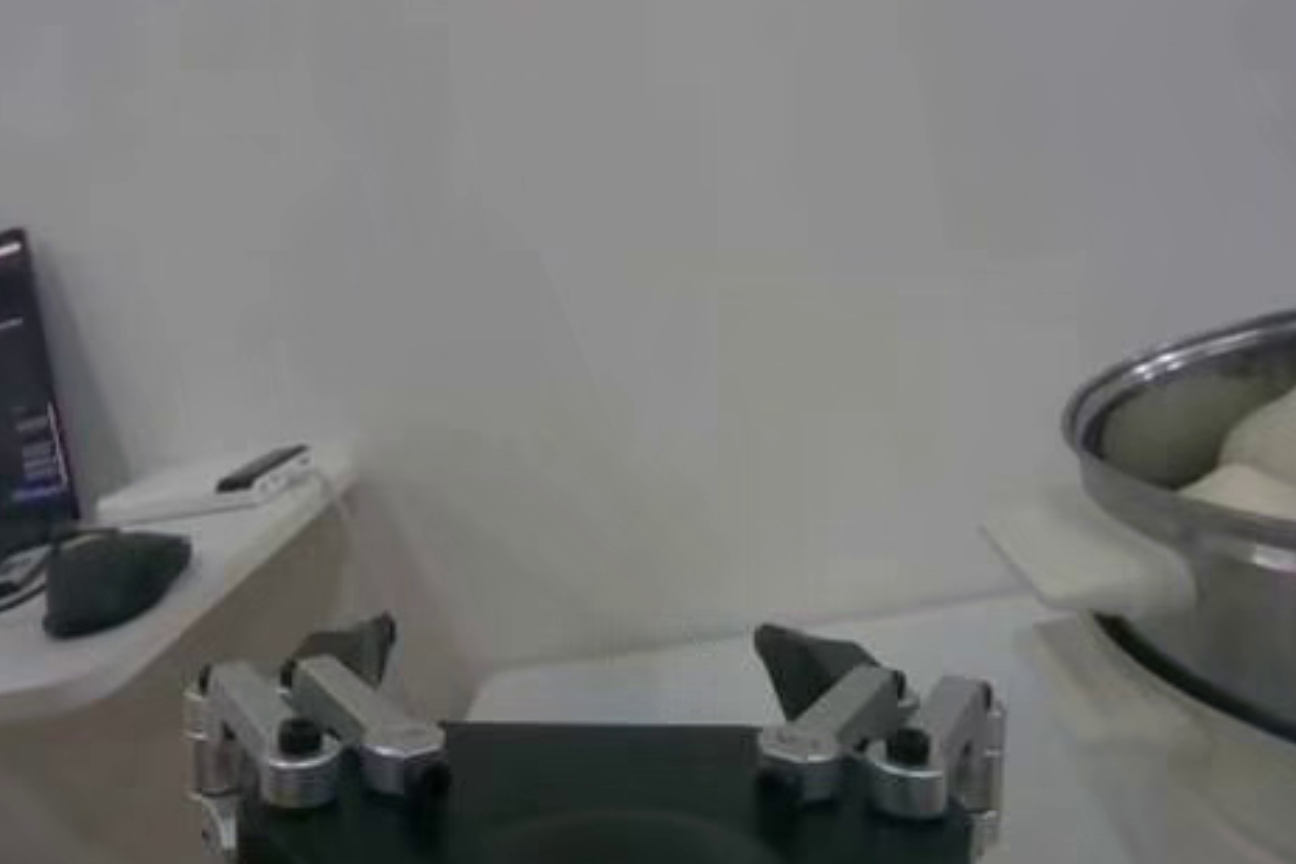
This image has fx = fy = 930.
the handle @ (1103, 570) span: 2.7 inches
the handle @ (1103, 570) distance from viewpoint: 12.2 inches
